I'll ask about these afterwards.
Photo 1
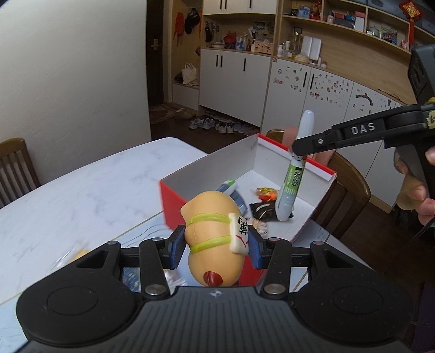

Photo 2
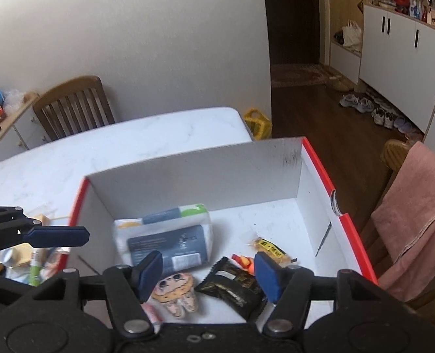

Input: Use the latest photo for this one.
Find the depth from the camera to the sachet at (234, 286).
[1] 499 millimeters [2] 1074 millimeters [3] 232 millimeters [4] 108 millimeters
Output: [3]
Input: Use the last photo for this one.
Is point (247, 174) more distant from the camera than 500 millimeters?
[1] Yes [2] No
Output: [2]
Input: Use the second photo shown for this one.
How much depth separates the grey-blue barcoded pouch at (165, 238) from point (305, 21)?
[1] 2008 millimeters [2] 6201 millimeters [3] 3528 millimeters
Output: [1]
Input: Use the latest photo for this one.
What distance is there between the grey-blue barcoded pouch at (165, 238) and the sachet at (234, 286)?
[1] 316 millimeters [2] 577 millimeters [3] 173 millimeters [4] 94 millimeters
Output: [4]
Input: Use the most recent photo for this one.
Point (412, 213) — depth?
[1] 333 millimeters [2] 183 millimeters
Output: [1]
